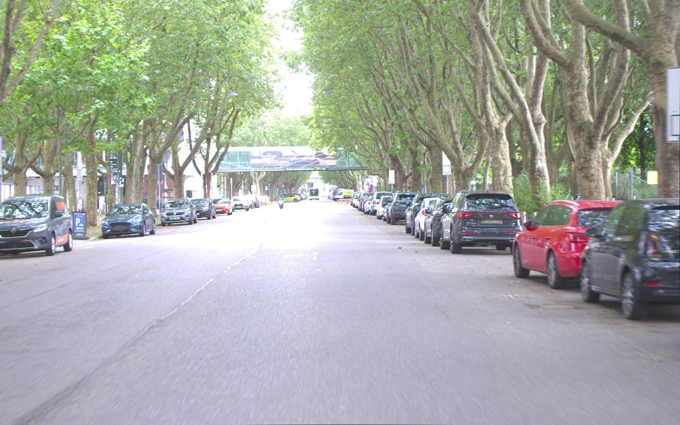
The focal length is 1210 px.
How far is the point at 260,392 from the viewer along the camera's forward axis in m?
9.38

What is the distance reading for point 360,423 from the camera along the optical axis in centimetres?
809

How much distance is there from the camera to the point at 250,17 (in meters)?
76.4

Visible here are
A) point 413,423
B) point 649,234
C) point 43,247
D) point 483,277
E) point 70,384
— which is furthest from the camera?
point 43,247

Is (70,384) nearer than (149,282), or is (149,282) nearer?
(70,384)

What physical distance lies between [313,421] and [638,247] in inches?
312

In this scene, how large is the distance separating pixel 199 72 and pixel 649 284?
58.3m

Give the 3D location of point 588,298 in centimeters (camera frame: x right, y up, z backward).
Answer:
(372, -133, -1807)

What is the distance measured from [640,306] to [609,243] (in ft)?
5.99

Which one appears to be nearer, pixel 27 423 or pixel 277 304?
pixel 27 423

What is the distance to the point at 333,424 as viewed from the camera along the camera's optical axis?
8.08m

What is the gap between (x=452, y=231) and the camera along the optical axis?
34.2 meters

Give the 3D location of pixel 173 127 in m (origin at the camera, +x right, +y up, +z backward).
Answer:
(-10.68, 5.22, -79.04)

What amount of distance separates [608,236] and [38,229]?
68.3ft

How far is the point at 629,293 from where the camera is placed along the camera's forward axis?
1522 centimetres

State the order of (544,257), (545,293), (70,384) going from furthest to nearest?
(544,257)
(545,293)
(70,384)

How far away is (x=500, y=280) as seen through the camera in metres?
21.3

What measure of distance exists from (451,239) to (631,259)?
785 inches

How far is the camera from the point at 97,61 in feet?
180

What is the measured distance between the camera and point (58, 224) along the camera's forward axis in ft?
112

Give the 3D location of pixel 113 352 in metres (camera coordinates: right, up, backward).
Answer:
(-2.23, -1.42, -12.02)

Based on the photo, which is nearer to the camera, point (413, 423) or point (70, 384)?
point (413, 423)

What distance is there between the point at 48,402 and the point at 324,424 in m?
2.26
